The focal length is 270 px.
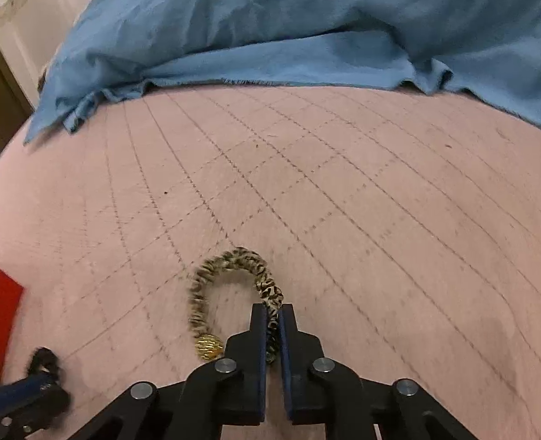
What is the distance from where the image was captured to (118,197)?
210 millimetres

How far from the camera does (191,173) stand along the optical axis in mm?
210

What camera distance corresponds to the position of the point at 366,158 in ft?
0.620

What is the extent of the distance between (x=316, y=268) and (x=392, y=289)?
4.3 cm

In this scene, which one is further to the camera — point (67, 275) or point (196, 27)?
point (196, 27)

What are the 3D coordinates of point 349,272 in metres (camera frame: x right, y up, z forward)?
(0.042, -0.028, 0.138)

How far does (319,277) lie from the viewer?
0.140 metres

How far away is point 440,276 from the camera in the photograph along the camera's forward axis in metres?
0.126

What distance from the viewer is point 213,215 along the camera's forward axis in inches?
7.02

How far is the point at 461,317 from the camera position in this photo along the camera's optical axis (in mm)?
110

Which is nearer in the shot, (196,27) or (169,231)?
(169,231)

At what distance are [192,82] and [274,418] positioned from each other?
381 millimetres

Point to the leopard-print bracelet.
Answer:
[217, 268]

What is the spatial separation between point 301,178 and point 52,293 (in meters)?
0.216

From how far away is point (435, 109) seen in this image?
0.224m

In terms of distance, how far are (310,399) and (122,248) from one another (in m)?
0.165

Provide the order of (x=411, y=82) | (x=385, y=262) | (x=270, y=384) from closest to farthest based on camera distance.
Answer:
(x=270, y=384)
(x=385, y=262)
(x=411, y=82)

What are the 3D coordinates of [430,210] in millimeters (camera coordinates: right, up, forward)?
(103, 8, 153)
